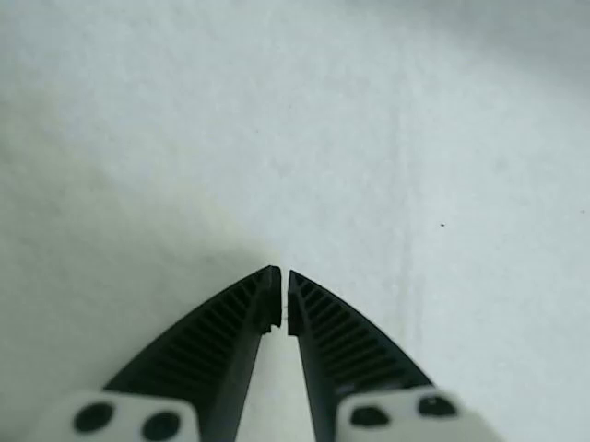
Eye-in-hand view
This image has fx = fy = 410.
**Question:** Could you estimate how far the surface at x=158, y=74 is from the camera, in cm?
**Answer:** 13.1 cm or so.

**Question:** Could you estimate how far the surface at x=348, y=428 is from the camera, in cm?
**Answer:** 6.9 cm or so.

**Question:** Could you estimate how far the surface at x=251, y=275 is from the camera, in cm?
**Answer:** 12.1 cm or so.

**Question:** Could you estimate how far the surface at x=17, y=85 is from the camera, in cm?
**Answer:** 12.4 cm or so.

**Question:** Could you estimate how far the surface at x=401, y=214 is from the camera, in cm?
**Answer:** 14.2 cm or so.

